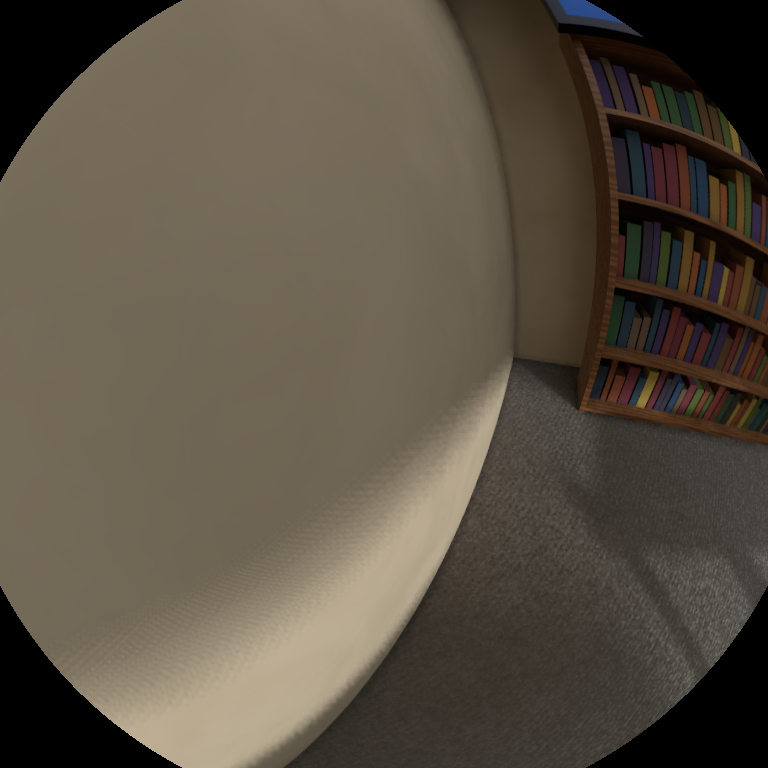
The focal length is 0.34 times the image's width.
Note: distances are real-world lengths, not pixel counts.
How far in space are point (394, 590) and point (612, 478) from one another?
1.31m

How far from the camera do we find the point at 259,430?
0.18 m

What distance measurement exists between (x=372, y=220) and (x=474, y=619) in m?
1.30

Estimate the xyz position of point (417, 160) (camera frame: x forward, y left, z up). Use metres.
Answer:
(0.297, -0.052, 0.345)

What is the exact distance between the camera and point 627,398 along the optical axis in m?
1.20

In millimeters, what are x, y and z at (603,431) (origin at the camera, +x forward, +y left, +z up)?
(1212, -1373, -297)

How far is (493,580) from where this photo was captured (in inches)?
33.03

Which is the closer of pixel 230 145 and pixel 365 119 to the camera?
pixel 230 145

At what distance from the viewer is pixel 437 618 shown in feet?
2.52

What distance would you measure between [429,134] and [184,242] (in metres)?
0.47

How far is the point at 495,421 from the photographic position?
1468 mm

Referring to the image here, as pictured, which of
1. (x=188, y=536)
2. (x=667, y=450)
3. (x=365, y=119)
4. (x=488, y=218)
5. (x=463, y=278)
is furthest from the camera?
(x=667, y=450)

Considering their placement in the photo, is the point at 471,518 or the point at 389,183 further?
the point at 471,518

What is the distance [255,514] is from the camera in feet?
0.58

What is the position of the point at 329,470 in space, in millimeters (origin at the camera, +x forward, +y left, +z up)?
(252, 55, -88)

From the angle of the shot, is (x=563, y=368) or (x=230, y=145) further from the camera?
(x=563, y=368)

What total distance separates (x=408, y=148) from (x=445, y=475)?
70.8cm

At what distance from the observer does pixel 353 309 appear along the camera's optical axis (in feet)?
0.81

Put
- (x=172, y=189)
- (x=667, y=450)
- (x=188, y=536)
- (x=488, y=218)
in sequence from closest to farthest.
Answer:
(x=172, y=189), (x=188, y=536), (x=488, y=218), (x=667, y=450)

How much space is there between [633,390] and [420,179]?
182.9cm

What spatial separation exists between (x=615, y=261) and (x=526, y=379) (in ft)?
3.65

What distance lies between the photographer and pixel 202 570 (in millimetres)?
131

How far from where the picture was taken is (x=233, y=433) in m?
0.16
